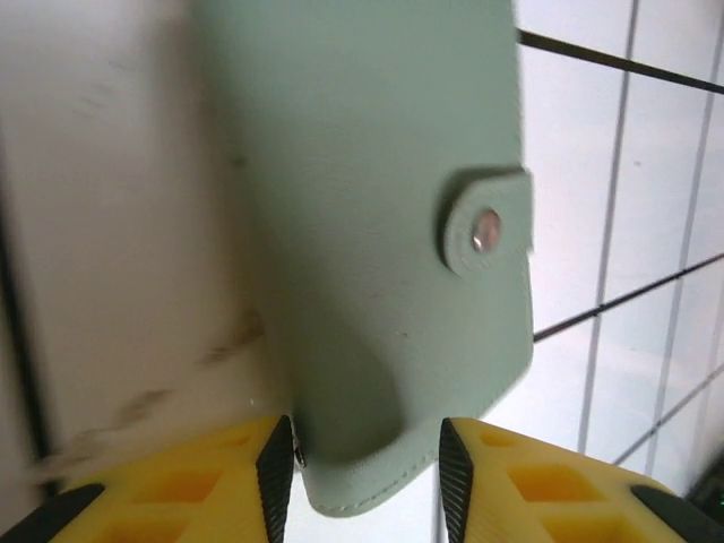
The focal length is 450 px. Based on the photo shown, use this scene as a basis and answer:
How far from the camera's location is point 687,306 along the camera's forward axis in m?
0.274

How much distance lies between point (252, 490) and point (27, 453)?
0.134 ft

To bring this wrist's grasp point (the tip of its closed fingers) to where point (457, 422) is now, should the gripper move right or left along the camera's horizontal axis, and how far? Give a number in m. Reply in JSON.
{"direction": "right", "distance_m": 0.017}

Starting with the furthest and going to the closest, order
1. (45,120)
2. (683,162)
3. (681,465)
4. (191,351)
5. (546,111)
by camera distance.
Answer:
1. (681,465)
2. (683,162)
3. (546,111)
4. (191,351)
5. (45,120)

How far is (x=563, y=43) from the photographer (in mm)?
144

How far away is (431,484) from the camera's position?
144mm

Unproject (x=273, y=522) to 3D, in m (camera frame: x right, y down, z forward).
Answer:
(-0.015, 0.044, 0.079)

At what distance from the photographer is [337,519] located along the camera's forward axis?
12.0 centimetres

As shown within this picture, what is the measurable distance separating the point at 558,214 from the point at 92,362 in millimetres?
150

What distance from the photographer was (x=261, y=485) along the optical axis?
0.228 feet

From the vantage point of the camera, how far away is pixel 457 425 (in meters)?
0.084

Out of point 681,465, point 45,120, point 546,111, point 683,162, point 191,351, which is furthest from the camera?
point 681,465

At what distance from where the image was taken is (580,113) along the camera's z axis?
158 mm

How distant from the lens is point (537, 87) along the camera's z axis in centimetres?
14.0

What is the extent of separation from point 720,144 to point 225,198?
0.293 m

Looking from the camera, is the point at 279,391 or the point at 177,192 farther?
the point at 279,391

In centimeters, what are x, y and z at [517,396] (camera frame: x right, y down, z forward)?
(5.9, 4.6, 16.7)

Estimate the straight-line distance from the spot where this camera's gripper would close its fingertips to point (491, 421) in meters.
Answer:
0.082

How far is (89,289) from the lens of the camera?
0.075 meters

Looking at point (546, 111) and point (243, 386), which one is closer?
point (243, 386)

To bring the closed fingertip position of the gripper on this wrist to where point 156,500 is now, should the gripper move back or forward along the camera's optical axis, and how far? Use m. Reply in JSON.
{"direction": "back", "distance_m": 0.030}

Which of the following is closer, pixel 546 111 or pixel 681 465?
pixel 546 111

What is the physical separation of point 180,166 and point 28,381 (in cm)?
4.3

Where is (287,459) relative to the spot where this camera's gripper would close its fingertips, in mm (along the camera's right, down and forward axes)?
(-16, 3, -5)

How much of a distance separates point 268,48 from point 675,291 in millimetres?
272

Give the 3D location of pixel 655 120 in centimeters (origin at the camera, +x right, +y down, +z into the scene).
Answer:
(13.1, -6.8, 19.6)

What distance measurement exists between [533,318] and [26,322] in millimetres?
149
